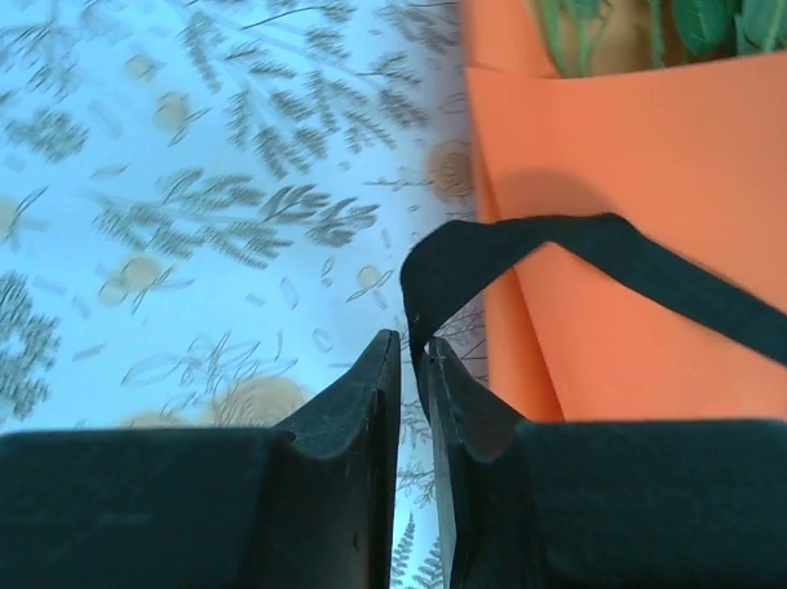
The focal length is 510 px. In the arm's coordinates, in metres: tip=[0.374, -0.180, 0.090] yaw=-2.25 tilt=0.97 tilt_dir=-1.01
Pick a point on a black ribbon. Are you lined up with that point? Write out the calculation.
Black ribbon: pixel (517, 243)
Where the gripper would land if it went straight down: (340, 327)
Gap right in the picture ≈ 0.047 m
Gap up in the picture ≈ 0.032 m
Picture right, in the arm's axes = (cos(yaw), sin(yaw)) = (cos(-2.25), sin(-2.25)) = (-0.628, -0.778)
Picture up, in the arm's axes = (-sin(yaw), cos(yaw)) = (0.778, -0.628)
Move = gap right × picture right + gap up × picture up = 0.047 × (-0.628, -0.778) + 0.032 × (0.778, -0.628) = (-0.005, -0.057) m
Goal = tip + move = (0.374, -0.180) + (-0.005, -0.057) = (0.369, -0.237) m
Distance to move = √((-0.005)² + (-0.057)²) = 0.057 m
Lined up (within 0.02 m)? 0.057 ≥ 0.02, so no
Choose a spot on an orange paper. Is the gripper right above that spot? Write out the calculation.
Orange paper: pixel (646, 163)
Where the gripper would land if it went straight down: (340, 327)
Gap right in the picture ≈ 0.129 m
Gap up in the picture ≈ 0.073 m
Picture right, in the arm's axes = (cos(yaw), sin(yaw)) = (cos(-2.25), sin(-2.25)) = (-0.628, -0.778)
Picture up, in the arm's axes = (-sin(yaw), cos(yaw)) = (0.778, -0.628)
Move = gap right × picture right + gap up × picture up = 0.129 × (-0.628, -0.778) + 0.073 × (0.778, -0.628) = (-0.024, -0.146) m
Goal = tip + move = (0.374, -0.180) + (-0.024, -0.146) = (0.350, -0.326) m
Distance to move = √((-0.024)² + (-0.146)²) = 0.148 m
Lined up (within 0.02 m)? 0.148 ≥ 0.02, so no
